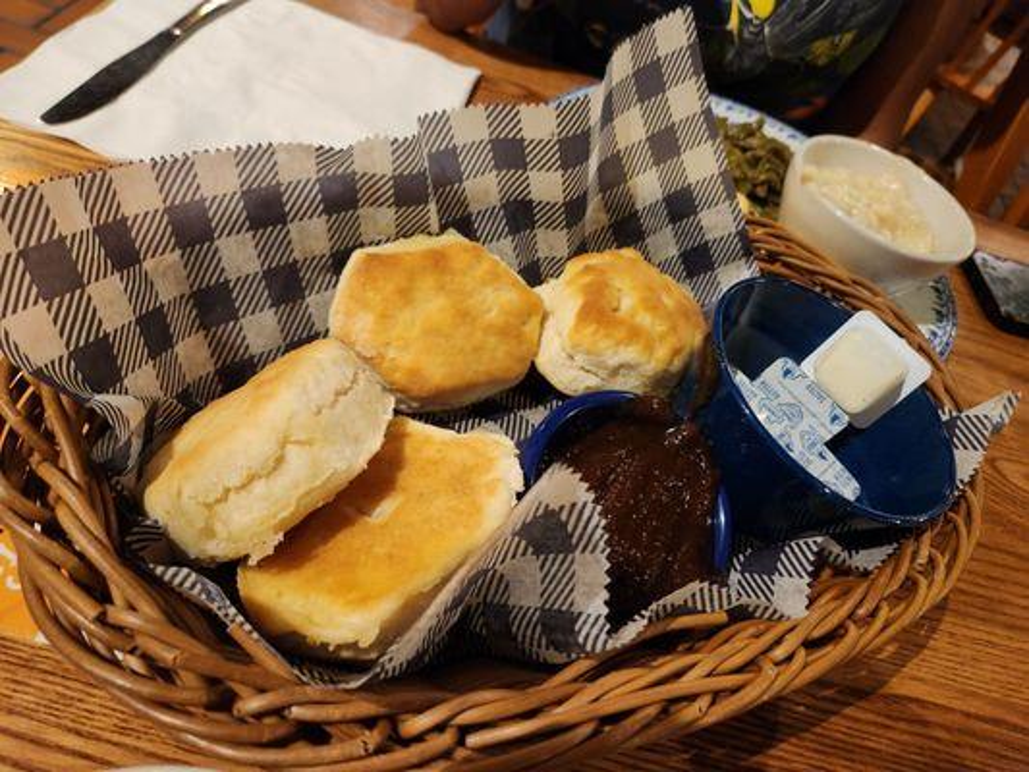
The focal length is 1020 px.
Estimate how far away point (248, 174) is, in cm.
28.5
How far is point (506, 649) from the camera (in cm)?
25.7
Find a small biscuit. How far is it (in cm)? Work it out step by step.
Position in the image: (385, 543)
Edges: (271, 635), (506, 439)
Size in pixels = √((506 − 271)² + (635 − 439)²) = 306 px
Real size ≈ 7.7 cm
Distance from the camera = focal length × real size ÷ size in pixels = 1020 × 7.7 ÷ 306 = 25.7 cm
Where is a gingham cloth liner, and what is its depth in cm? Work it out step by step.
Position in the image: (566, 578)
Edges: (226, 624), (1006, 423)
Size in pixels = √((1006 − 226)² + (624 − 423)²) = 805 px
Real size ≈ 19.5 cm
Distance from the camera = focal length × real size ÷ size in pixels = 1020 × 19.5 ÷ 805 = 24.7 cm
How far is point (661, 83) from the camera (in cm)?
33.6
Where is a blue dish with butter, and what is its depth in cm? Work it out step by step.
Position in the image: (867, 454)
Edges: (713, 319), (904, 525)
Size in pixels = √((904 − 713)² + (525 − 319)²) = 281 px
Real size ≈ 8.5 cm
Distance from the camera = focal length × real size ÷ size in pixels = 1020 × 8.5 ÷ 281 = 30.9 cm
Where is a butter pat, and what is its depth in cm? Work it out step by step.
Position in the image: (865, 367)
Edges: (806, 359), (927, 379)
Size in pixels = √((927 − 806)² + (379 − 359)²) = 123 px
Real size ≈ 3.7 cm
Distance from the camera = focal length × real size ÷ size in pixels = 1020 × 3.7 ÷ 123 = 30.7 cm
